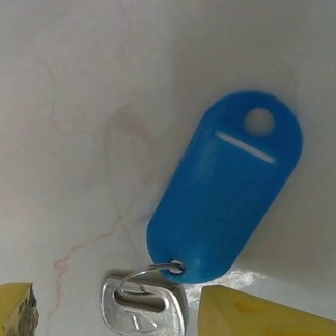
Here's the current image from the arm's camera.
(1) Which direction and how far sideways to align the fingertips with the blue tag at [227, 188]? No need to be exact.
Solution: 24 mm right
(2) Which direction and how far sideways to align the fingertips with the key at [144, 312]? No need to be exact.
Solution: 8 mm right
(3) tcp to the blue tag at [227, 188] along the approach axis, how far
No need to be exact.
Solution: roughly 10 mm
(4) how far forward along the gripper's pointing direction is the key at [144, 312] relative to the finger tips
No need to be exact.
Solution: roughly 13 mm
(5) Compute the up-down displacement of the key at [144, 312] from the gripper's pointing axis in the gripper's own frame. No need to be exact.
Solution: 17 mm down
